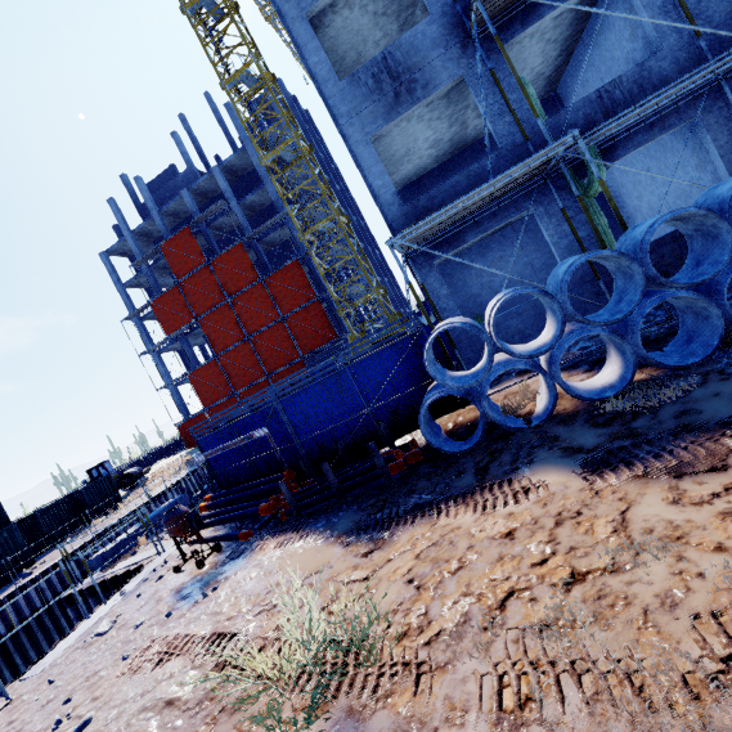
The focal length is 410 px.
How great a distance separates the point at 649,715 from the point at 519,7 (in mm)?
13664

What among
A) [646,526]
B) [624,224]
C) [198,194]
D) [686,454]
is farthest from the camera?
[198,194]

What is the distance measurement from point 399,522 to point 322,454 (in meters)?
3.83

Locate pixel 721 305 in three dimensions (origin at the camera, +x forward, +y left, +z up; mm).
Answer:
(6467, -5375, 931)

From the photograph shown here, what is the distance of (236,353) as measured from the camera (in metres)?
38.4

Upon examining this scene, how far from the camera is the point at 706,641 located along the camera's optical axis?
9.37ft

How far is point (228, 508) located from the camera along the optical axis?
10821mm

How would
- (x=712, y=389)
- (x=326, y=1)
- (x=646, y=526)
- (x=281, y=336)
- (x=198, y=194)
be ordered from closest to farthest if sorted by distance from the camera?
(x=646, y=526), (x=712, y=389), (x=326, y=1), (x=281, y=336), (x=198, y=194)

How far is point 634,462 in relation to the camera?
16.3ft

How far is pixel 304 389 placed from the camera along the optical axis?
985 cm

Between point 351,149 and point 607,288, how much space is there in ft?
26.4

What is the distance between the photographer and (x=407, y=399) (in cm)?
933

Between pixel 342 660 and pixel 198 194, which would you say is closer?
pixel 342 660

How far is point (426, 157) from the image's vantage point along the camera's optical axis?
55.6 ft

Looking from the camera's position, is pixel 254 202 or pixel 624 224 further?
pixel 254 202

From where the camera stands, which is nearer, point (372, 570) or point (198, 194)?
point (372, 570)

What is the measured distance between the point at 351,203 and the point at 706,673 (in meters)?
49.6

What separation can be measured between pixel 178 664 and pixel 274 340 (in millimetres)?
33104

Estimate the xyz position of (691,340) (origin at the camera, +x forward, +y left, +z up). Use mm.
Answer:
(7062, -5378, 441)

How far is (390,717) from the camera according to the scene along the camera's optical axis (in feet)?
11.3

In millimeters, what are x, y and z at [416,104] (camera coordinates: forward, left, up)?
(11133, -1361, 7208)

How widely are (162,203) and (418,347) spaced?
45.7 meters

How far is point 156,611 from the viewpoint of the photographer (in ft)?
24.8
